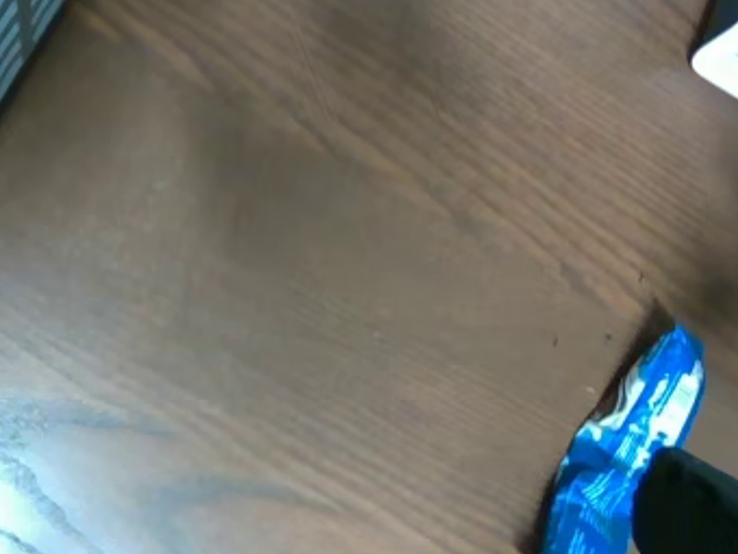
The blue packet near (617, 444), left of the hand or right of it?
Right.
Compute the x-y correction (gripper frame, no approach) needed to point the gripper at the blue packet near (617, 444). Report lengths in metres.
0.195 m right, 0.227 m down.
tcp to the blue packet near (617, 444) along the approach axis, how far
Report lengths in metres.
0.255 m.
